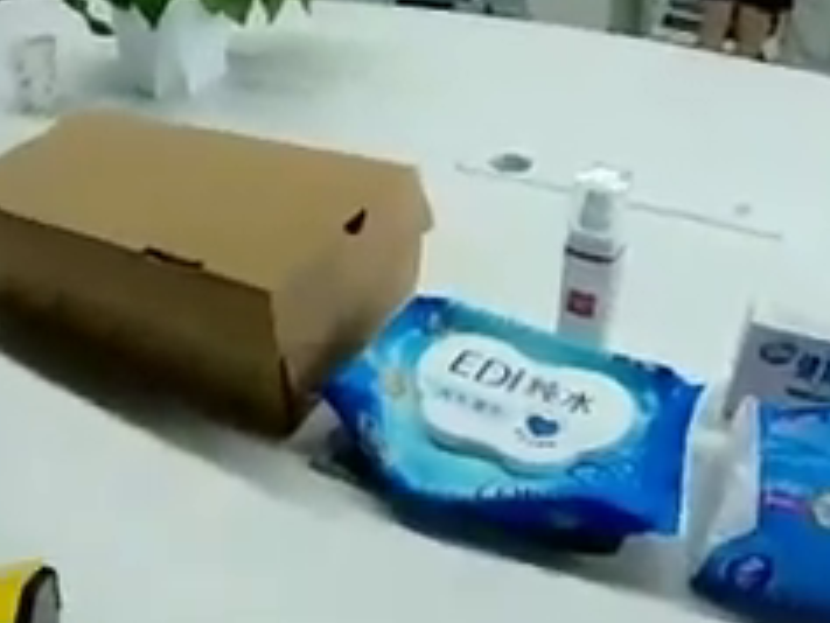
(1) Horizontally in the photo, is the path from the bottle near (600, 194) to the box near (225, 264) to the right or to the left?
Solution: left
(2) The box near (225, 264) stays where it is. Does the blue wipes pack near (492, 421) need to move up or down in the image to get there?
Solution: up
(3) To get the blue wipes pack over to the box near (225, 264), would it have to go right or left in the image?
Solution: left
(4) Tell me whether the bottle needs to go down or up in the image to reach the blue wipes pack.
Solution: down
